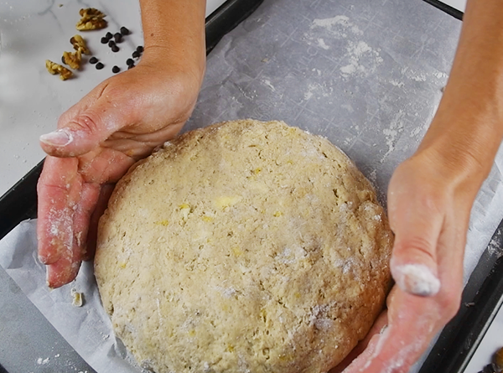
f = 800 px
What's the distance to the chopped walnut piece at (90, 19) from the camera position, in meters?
0.658 m
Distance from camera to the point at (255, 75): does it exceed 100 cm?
no
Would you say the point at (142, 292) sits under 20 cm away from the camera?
no
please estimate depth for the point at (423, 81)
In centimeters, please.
59.5 cm
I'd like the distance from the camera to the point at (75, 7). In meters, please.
0.676 m
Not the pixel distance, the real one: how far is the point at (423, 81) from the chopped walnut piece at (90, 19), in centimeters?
27.3 cm
